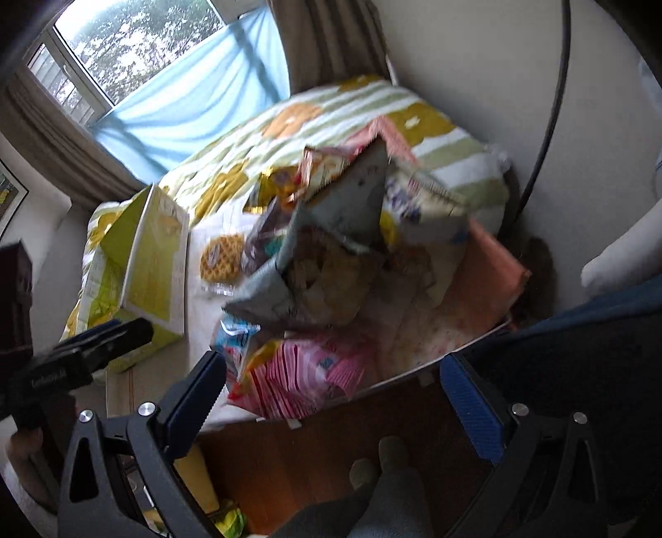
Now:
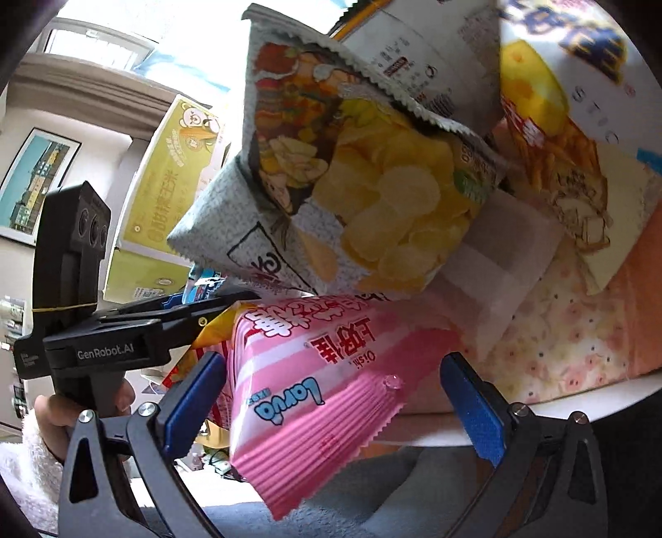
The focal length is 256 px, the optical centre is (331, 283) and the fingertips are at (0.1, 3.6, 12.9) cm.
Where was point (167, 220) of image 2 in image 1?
[156, 290]
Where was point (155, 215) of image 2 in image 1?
[148, 286]
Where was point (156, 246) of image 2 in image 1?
[150, 311]
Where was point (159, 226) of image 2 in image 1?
[151, 295]
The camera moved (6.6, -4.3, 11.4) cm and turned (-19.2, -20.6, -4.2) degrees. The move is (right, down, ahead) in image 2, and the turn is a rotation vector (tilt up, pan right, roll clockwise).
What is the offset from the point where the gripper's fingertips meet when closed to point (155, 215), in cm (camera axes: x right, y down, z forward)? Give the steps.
Same point in image 1: (148, 286)
Lens distortion: significant, but it mostly cancels in the depth
Corrected for the turn = (148, 286) rotated by (19.2, 20.6, 4.2) degrees = (260, 194)
Shift in x = 260 − 155 = 105 px
Pixels from centre = 260 − 331 = -71 px
Depth = (focal length × move right − pixels from centre × move ahead) ÷ shift = (256 × 6.6 − (-71) × 11.4) ÷ 105 = (1689.6 − (-809.4)) ÷ 105 = 2499 ÷ 105 = 23.8 cm
Right of the camera ≈ -20.5 cm
Down from the camera ≈ -7.9 cm
Offset = (right, down, depth) − fingertips = (-20.5, -7.9, 23.8) − (0.1, 3.6, 12.9) = (-20.6, -11.5, 10.9) cm
Between the fingers? no
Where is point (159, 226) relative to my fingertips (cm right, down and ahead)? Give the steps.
Same point in image 1: (151, 295)
Lens distortion: significant, but it mostly cancels in the depth
Corrected for the turn = (151, 295) rotated by (19.2, 20.6, 4.2) degrees = (263, 203)
Shift in x = 263 − 159 = 104 px
Pixels from centre = 263 − 331 = -68 px
Depth = (focal length × move right − pixels from centre × move ahead) ÷ shift = (256 × 6.6 − (-68) × 11.4) ÷ 104 = (1689.6 − (-775.2)) ÷ 104 = 2464.8 ÷ 104 = 23.7 cm
Right of the camera ≈ -19.6 cm
Down from the camera ≈ -6.5 cm
Offset = (right, down, depth) − fingertips = (-19.6, -6.5, 23.7) − (0.1, 3.6, 12.9) = (-19.7, -10.1, 10.8) cm
Between the fingers? no
